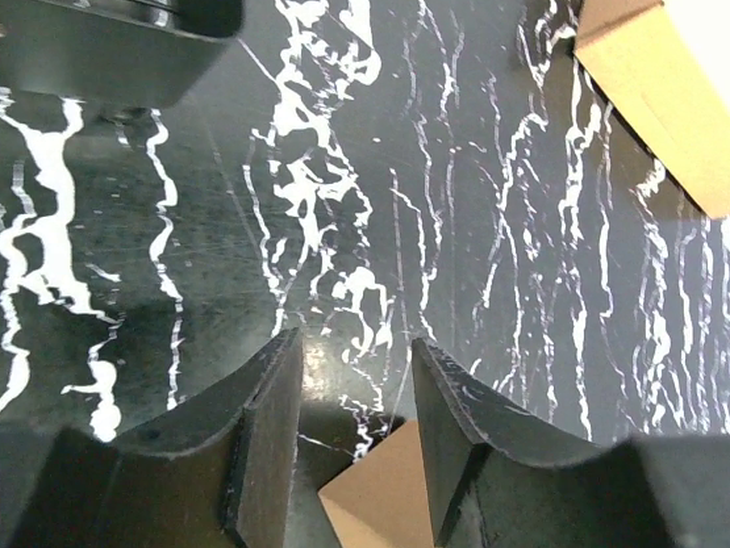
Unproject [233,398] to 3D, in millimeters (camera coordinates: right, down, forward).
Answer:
(-22, 21, 87)

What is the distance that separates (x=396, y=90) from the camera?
0.879 ft

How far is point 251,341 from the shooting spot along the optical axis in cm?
21.3

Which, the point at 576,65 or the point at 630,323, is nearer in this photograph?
the point at 576,65

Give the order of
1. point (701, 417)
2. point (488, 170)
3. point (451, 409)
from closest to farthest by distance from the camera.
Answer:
point (451, 409) → point (488, 170) → point (701, 417)

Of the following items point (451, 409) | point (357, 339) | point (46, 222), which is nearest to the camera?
point (451, 409)

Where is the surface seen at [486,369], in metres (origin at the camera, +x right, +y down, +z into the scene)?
(0.070, 0.056, 0.297)

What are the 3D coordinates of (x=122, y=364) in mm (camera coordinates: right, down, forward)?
(-87, 33, 183)

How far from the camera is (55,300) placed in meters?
0.172

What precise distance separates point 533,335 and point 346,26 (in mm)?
212

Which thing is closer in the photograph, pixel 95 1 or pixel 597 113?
pixel 95 1

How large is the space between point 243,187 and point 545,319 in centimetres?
21.7

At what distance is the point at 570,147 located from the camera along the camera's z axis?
0.362 m

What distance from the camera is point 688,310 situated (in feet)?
1.525

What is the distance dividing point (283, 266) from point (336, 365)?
5.3 cm

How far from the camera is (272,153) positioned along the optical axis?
0.224 meters

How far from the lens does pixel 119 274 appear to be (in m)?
0.185

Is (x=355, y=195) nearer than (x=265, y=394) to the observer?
No

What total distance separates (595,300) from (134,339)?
0.312 m

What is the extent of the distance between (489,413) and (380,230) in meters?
0.178

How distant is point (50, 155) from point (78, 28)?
0.065 metres

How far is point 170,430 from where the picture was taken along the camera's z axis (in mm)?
74

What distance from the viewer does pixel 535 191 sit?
1.100 ft
